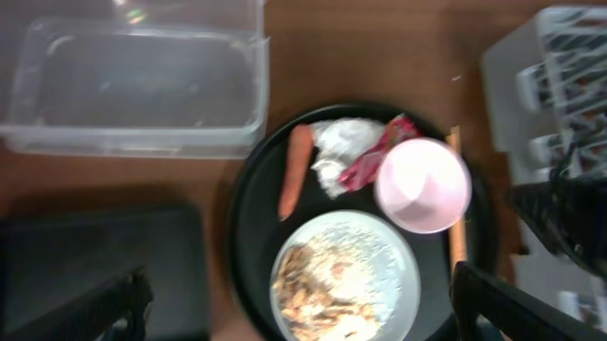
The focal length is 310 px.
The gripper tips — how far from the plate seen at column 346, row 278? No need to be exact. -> 13 inches
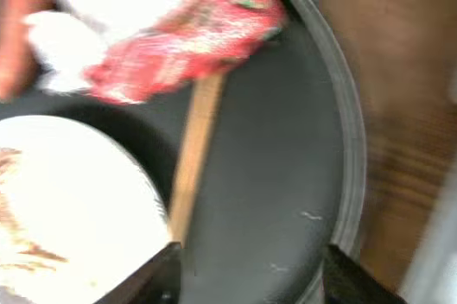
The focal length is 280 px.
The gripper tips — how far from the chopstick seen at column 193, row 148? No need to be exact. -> 5 inches
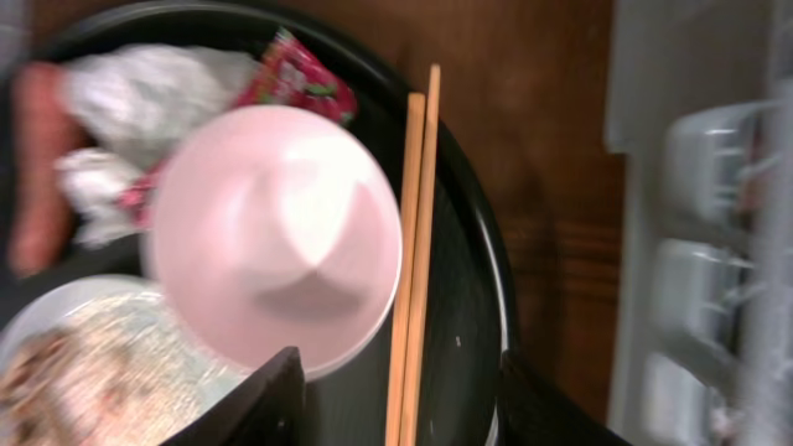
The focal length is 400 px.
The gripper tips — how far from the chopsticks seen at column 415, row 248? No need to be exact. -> 4 inches
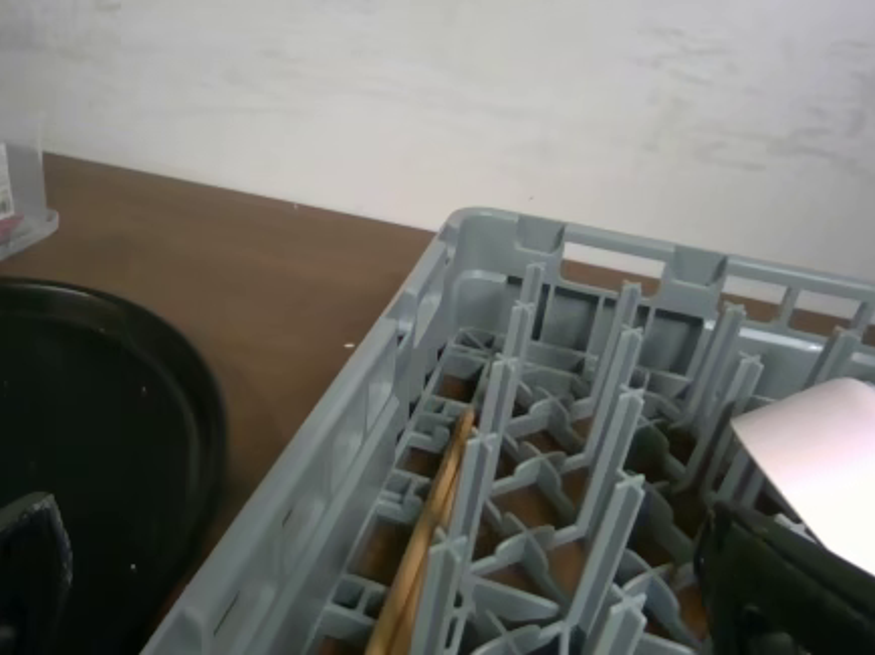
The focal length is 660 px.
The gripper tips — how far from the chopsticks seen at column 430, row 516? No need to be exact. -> 8 inches
